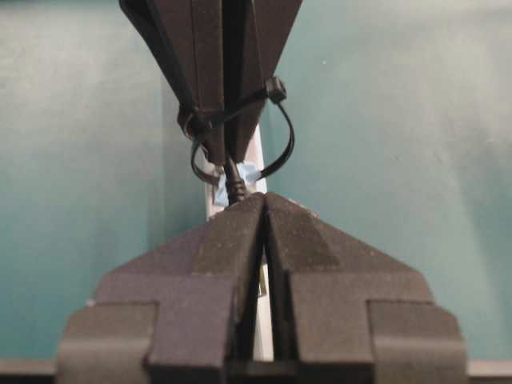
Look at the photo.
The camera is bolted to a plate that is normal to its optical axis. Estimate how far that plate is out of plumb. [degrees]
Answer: 63
